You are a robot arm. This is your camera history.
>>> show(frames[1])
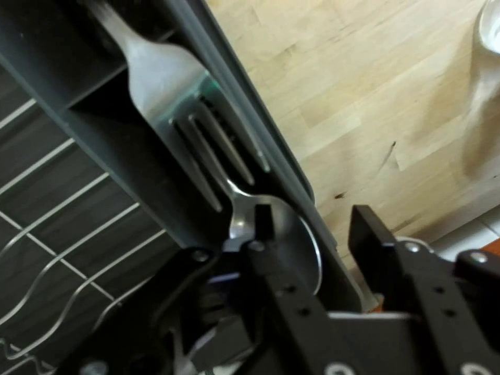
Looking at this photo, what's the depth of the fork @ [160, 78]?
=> 5.1 inches
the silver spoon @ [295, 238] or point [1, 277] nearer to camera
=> the silver spoon @ [295, 238]
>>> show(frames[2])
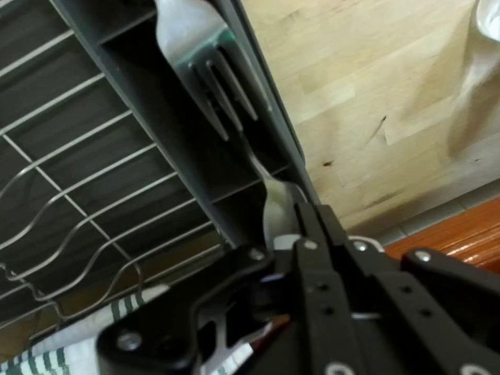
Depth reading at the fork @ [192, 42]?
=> 5.8 inches
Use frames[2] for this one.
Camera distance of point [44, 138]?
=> 10.9 inches
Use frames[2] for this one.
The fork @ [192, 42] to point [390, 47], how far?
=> 9.7 inches
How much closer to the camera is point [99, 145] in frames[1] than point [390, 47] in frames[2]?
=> 7.7 inches
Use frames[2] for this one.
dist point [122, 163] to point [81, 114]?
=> 1.9 inches
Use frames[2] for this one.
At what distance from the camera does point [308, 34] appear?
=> 12.4 inches
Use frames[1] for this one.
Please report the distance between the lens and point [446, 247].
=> 17.1 inches
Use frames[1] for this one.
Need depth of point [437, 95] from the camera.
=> 13.4 inches
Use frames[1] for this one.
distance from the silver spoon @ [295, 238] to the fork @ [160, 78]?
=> 3.6 inches
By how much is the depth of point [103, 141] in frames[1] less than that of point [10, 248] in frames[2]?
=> 7.0 inches
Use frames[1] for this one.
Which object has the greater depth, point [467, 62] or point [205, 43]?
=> point [467, 62]
